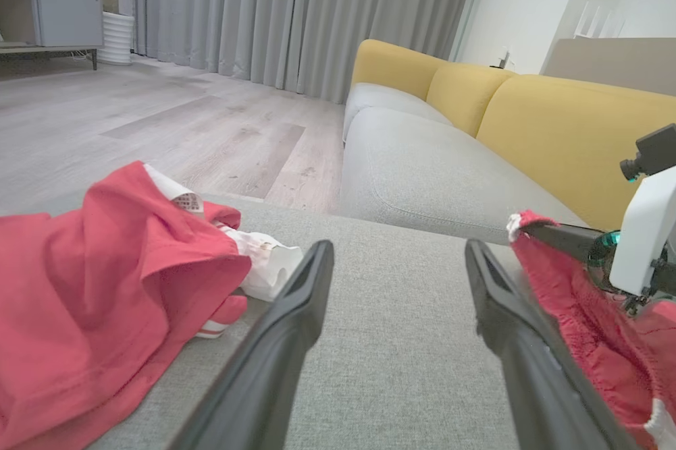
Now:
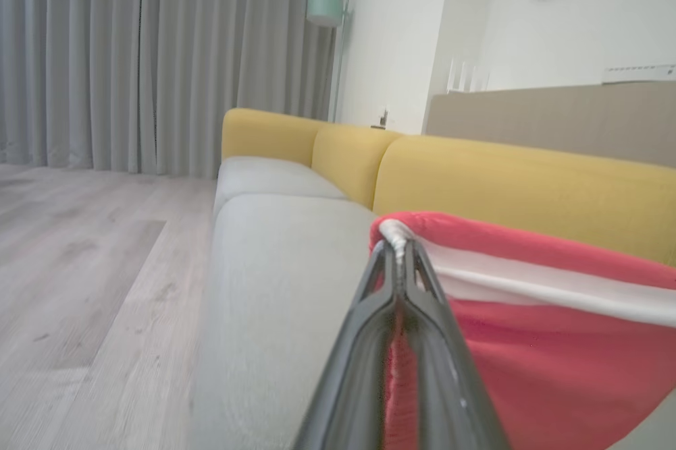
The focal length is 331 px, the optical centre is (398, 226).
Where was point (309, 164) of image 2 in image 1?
[424, 98]
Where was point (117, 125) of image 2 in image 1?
[272, 45]
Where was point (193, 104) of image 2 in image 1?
[333, 33]
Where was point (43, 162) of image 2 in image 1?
[215, 69]
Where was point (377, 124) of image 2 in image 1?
[496, 64]
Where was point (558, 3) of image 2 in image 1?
out of view
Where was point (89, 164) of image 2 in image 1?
[247, 76]
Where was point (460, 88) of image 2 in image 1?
[589, 33]
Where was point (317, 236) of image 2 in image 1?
[430, 136]
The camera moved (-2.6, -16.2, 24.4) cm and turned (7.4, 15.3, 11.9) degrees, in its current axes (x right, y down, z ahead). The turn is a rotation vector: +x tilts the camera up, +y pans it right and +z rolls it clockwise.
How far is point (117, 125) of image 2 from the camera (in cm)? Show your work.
Match in image 1: (272, 45)
Lens distortion: too large to triangulate
Depth ~ 254.7 cm
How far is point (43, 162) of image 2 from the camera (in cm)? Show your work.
Match in image 1: (215, 69)
Lens distortion: too large to triangulate
Depth ~ 240.2 cm
